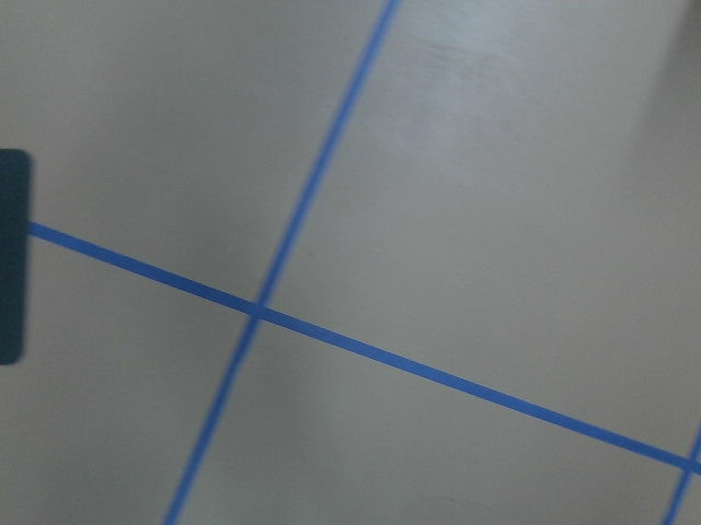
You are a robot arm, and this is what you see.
The real-world distance between the spot at <368, 156> and the spot at <35, 70> is approximately 26.1 cm.
From the viewpoint of this photo, the spot at <35, 70> is 38.2 cm away.
From the lens, the spot at <163, 66> is about 38.8 cm away.
